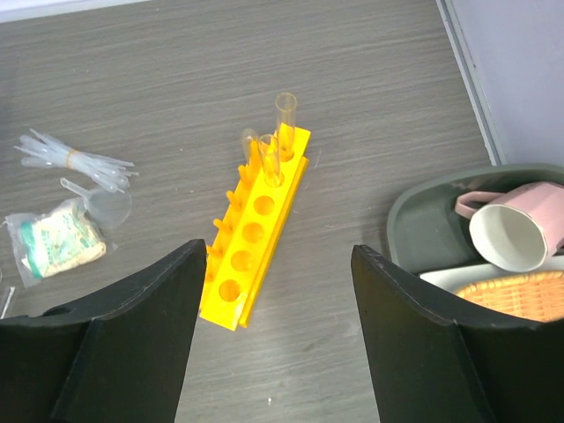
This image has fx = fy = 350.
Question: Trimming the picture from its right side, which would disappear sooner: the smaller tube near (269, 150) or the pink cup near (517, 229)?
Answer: The pink cup.

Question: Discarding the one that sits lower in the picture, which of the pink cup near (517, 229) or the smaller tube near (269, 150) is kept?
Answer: The smaller tube.

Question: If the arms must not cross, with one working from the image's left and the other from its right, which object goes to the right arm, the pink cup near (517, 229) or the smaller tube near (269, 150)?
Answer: The pink cup.

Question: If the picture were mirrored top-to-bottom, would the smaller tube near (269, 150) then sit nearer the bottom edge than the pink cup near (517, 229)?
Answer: Yes.

